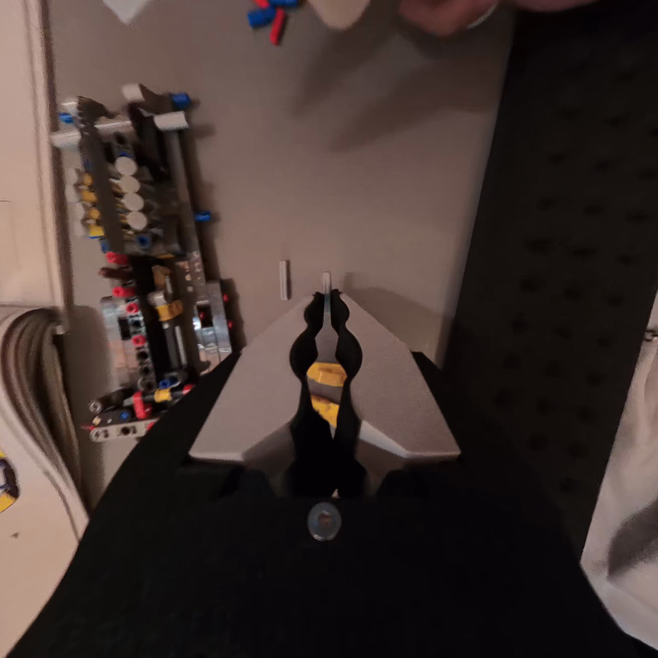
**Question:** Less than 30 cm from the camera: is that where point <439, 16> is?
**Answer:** Yep.

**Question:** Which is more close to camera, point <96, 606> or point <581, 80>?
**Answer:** Looks like point <96, 606>.

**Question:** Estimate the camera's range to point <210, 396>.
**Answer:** It's about 8 cm away.

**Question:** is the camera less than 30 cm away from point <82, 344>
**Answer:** Yep.

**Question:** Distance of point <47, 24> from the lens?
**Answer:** Looks like 16 cm.

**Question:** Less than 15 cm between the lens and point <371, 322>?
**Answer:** Yep.

